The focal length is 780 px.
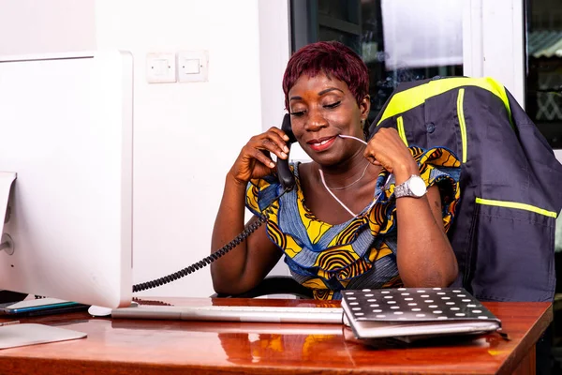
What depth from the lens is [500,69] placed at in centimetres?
266

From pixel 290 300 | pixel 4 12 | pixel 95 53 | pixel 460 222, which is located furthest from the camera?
pixel 4 12

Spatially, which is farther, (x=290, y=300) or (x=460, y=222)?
(x=460, y=222)

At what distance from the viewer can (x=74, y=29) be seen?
2824 millimetres

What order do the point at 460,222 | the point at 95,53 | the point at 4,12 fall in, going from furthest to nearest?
1. the point at 4,12
2. the point at 460,222
3. the point at 95,53

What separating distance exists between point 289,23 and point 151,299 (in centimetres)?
152

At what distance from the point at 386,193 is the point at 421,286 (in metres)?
0.23

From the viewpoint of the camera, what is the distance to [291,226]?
75.0 inches

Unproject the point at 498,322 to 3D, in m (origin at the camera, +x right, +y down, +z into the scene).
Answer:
(0.30, 0.19, 1.06)

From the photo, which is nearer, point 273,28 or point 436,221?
point 436,221

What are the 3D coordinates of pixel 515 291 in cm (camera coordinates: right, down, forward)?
(55, 24, 180)

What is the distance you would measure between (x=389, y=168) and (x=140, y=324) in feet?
2.01

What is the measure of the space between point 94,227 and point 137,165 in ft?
5.67

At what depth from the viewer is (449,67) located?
2.75m

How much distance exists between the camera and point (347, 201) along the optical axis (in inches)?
77.5

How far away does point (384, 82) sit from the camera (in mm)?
2824

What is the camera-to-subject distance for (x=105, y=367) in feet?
3.43

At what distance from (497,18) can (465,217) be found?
1.08m

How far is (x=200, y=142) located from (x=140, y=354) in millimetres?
1706

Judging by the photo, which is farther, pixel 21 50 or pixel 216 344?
pixel 21 50

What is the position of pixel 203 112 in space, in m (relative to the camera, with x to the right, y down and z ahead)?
(-0.27, -0.26, 2.72)

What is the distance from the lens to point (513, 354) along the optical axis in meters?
1.00

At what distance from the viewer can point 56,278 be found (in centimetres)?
119
